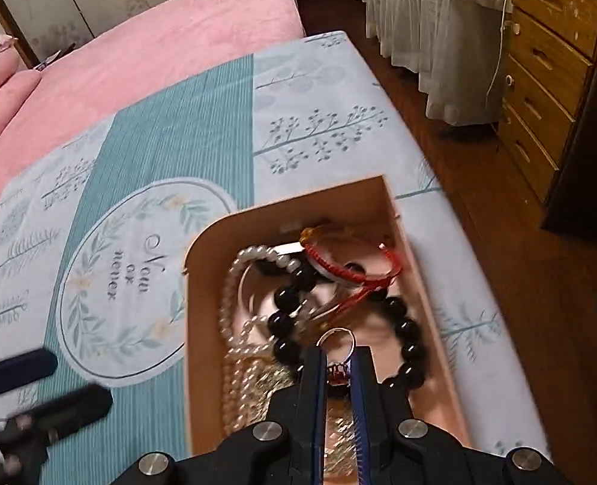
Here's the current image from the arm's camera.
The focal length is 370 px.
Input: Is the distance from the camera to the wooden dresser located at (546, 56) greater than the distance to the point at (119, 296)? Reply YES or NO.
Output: YES
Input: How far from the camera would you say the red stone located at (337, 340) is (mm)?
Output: ~215 mm
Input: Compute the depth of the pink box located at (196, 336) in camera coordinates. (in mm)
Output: ~201 mm
